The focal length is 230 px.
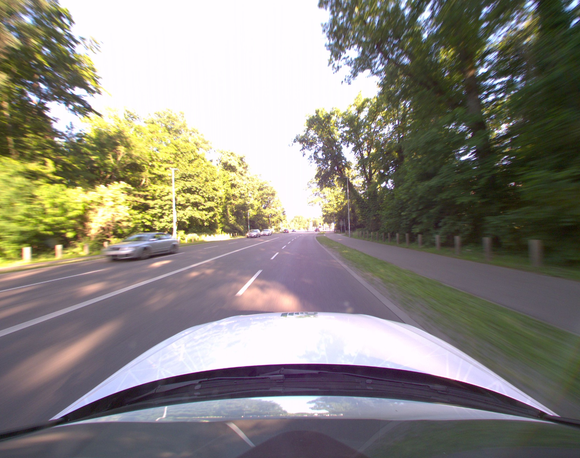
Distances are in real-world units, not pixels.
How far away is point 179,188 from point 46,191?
37.9 feet

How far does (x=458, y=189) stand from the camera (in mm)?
9941

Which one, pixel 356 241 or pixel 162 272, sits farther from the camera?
pixel 356 241

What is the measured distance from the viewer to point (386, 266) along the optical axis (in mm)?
8012

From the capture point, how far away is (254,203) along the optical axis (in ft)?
224

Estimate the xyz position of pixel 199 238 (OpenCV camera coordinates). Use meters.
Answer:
(-13.71, 1.47, 34.95)

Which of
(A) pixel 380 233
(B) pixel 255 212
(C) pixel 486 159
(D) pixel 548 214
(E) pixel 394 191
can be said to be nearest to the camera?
(D) pixel 548 214

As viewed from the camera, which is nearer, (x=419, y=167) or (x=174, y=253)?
(x=419, y=167)

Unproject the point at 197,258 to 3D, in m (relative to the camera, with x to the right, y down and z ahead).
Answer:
(-4.69, 1.49, 11.72)

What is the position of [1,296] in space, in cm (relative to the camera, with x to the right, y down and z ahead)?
(-657, 153, 537)

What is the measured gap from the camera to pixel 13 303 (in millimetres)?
4889

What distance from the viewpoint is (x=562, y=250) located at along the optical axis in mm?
6478

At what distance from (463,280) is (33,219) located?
23.4m

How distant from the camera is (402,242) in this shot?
54.9 feet

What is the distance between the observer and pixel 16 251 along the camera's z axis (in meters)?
12.9

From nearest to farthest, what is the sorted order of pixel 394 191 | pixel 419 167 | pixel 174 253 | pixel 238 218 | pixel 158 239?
pixel 419 167 < pixel 158 239 < pixel 174 253 < pixel 394 191 < pixel 238 218

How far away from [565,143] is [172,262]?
14.3 metres

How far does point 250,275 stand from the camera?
23.8 ft

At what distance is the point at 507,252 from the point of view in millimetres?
9540

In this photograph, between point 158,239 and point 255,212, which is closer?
point 158,239

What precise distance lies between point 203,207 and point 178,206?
115 inches

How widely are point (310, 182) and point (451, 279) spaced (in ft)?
215

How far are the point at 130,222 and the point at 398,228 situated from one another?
84.2 ft
